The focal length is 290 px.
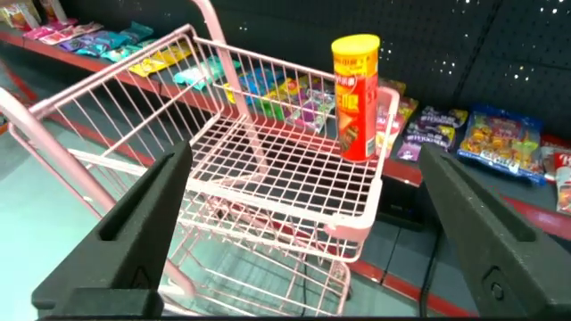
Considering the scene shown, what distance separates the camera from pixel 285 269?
97.9 centimetres

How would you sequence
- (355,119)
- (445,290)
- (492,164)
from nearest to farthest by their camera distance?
(355,119)
(492,164)
(445,290)

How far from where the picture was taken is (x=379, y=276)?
2.956ft

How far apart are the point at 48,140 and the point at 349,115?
41.2 cm

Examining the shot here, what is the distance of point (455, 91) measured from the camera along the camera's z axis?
0.794 metres

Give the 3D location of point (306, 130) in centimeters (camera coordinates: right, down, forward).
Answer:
(5.6, -9.4, 75.9)

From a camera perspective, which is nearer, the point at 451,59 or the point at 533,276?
the point at 533,276

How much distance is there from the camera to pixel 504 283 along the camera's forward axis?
0.076 meters

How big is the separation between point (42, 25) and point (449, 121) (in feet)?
5.947

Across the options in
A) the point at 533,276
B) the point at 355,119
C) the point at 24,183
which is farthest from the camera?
the point at 24,183

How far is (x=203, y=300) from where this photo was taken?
0.888 meters

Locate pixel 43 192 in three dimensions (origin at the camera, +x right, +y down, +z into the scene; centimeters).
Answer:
(-123.3, 12.9, 146.7)

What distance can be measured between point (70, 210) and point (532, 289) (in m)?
1.730

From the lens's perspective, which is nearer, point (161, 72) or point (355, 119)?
point (355, 119)

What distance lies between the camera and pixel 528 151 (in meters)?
0.657

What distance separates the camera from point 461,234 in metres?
0.095

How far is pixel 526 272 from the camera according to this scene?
0.068 m

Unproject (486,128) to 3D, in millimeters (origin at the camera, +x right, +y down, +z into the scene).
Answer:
(496, -93, 708)

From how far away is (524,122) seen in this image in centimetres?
71.9

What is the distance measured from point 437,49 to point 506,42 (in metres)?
0.144

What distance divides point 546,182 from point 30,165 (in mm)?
2182

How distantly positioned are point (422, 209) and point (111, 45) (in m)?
1.379
